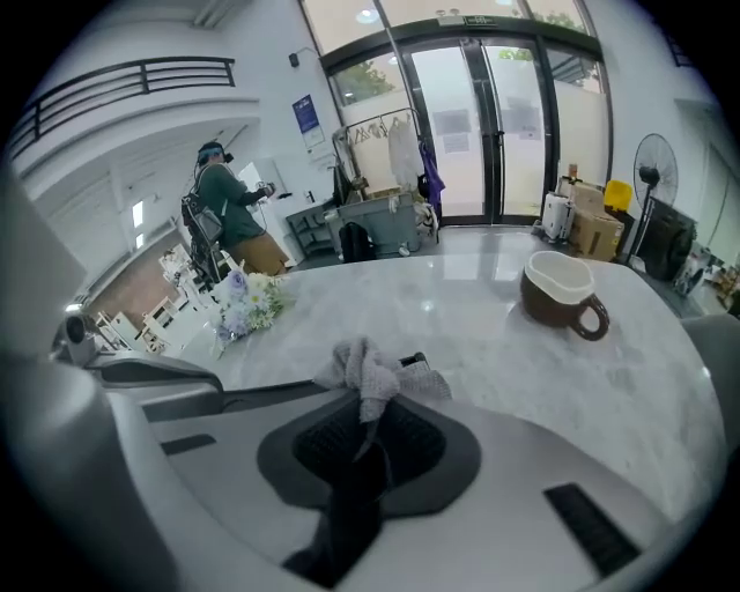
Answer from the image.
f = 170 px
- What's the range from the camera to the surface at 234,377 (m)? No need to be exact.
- Approx. 0.24 meters
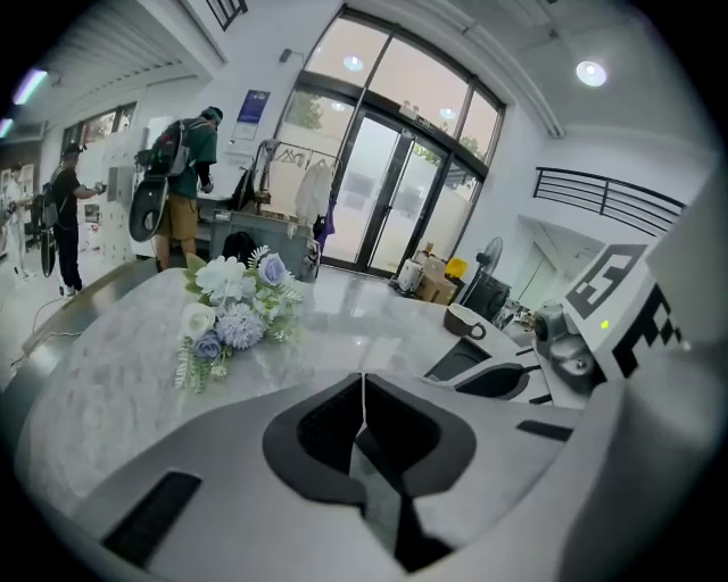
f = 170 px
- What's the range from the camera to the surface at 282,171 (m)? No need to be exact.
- Approx. 1.79 meters
